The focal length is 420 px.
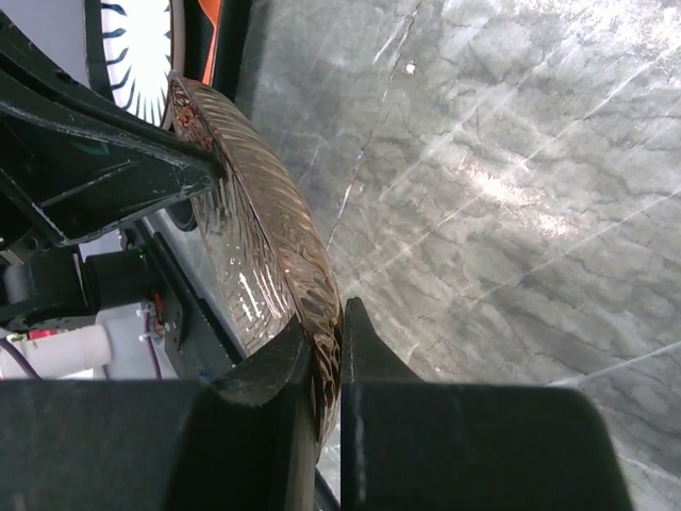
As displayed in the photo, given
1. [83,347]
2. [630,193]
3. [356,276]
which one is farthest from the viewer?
[83,347]

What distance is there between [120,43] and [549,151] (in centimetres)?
46.6

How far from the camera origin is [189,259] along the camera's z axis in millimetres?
413

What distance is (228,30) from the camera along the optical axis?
0.26 metres

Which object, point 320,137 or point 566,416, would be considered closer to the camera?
point 566,416

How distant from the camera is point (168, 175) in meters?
0.20

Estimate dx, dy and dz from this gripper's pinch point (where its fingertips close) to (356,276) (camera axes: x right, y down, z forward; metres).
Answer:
(0.010, -0.006, 0.078)

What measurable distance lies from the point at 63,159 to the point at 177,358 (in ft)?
1.10

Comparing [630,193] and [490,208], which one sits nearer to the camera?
[630,193]

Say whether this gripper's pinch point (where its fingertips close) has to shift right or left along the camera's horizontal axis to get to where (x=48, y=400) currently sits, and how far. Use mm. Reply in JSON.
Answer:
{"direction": "left", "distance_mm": 19}

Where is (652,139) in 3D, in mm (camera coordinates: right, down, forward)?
(88, -33, 120)

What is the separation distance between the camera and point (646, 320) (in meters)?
0.13

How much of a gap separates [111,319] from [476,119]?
0.75m

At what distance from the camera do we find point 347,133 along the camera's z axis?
0.707 ft

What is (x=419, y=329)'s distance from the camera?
19.9 centimetres

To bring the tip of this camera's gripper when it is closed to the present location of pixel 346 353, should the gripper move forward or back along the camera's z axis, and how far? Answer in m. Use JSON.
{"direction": "back", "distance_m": 0.057}

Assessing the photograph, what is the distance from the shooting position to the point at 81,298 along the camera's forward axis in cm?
41.0

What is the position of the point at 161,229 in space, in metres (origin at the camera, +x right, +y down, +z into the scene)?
(-0.210, -0.027, 0.466)

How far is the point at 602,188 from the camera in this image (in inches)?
5.19

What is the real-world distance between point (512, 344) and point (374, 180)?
98mm

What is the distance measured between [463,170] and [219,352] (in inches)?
11.65

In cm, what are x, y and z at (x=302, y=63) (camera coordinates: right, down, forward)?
(-2.6, -10.6, 23.3)

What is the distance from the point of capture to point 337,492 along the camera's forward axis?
0.902 feet

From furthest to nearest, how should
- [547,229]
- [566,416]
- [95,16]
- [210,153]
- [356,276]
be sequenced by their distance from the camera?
[95,16], [356,276], [210,153], [547,229], [566,416]

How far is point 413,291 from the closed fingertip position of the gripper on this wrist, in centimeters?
6.1
